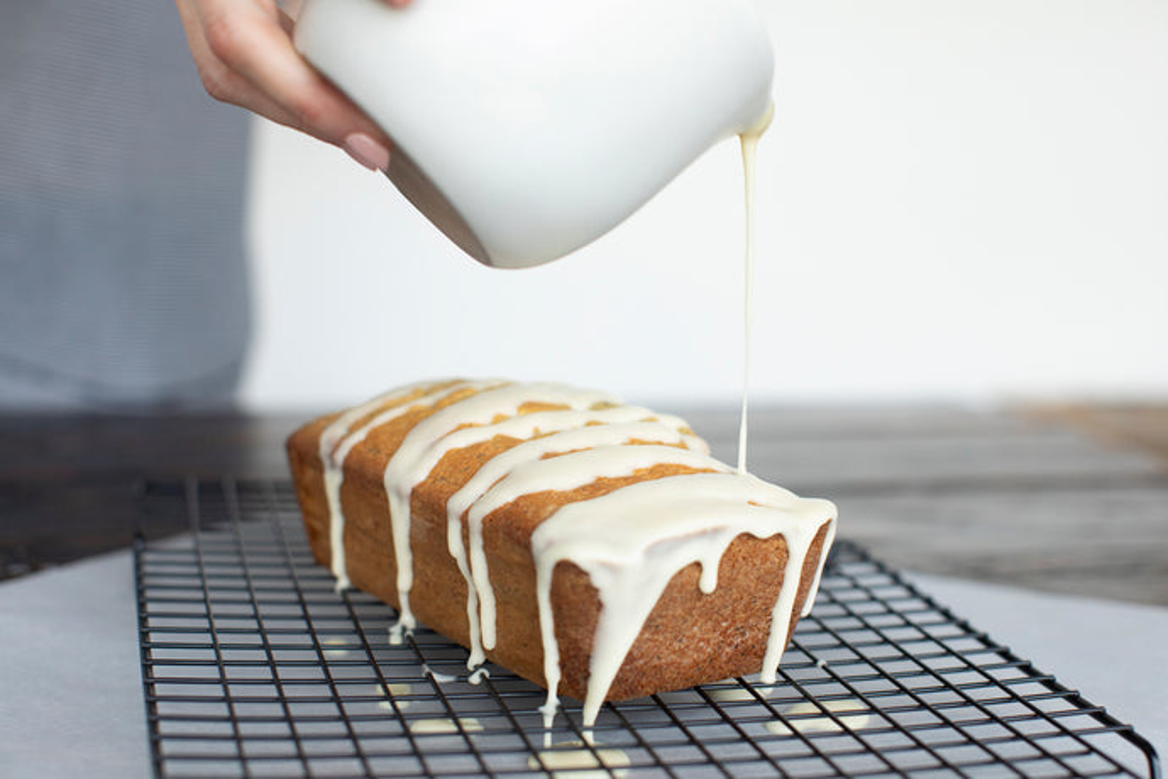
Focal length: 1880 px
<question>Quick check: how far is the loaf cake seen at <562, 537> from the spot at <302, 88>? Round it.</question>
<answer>0.16 m</answer>
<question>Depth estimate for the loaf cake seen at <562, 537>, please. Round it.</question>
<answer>0.58 m</answer>
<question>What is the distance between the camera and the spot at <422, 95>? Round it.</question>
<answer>0.54 m</answer>
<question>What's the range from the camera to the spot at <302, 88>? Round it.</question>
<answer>0.55 m</answer>
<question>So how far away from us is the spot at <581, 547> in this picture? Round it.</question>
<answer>0.57 m</answer>
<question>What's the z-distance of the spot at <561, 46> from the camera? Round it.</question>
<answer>0.54 m</answer>
